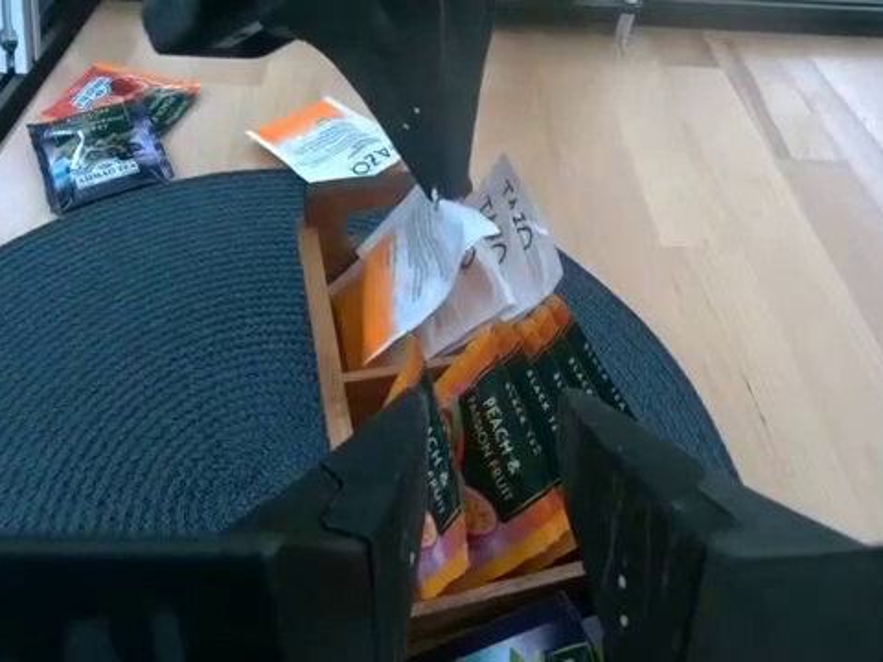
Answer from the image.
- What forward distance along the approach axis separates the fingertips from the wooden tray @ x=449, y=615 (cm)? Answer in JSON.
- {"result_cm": 2.9}
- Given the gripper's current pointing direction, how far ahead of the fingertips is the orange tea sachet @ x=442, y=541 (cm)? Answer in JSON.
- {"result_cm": 4.0}
